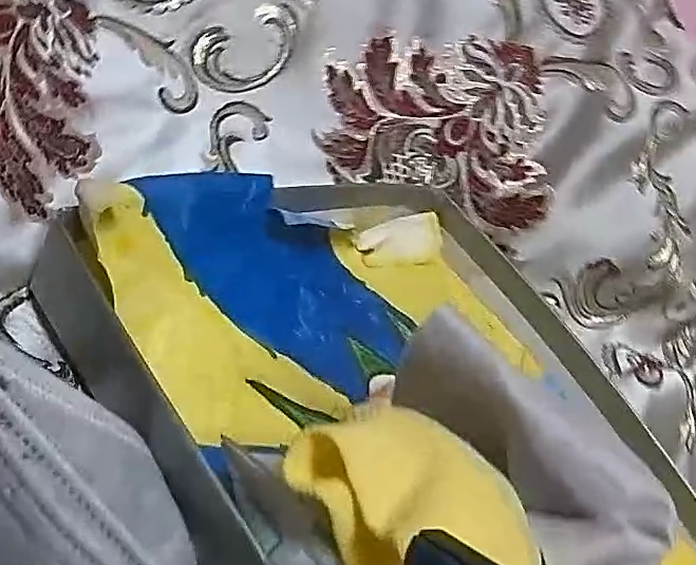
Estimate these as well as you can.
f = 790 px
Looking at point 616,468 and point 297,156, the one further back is point 297,156.
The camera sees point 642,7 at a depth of 56.9 cm.
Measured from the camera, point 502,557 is 18.3 cm away.
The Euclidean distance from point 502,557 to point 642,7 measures 52.0 cm.
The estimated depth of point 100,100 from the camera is 34.1 cm.
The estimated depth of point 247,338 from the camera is 31.2 cm.
